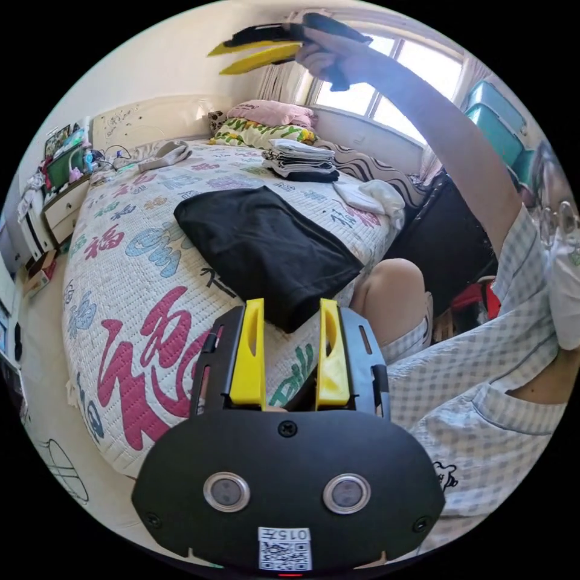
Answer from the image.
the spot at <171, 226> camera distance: 29.1 centimetres
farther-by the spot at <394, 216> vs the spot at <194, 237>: 37.2 centimetres
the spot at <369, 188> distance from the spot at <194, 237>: 78.2 centimetres
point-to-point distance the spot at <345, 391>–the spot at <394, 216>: 81.8 centimetres
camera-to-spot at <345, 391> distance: 6.3 centimetres
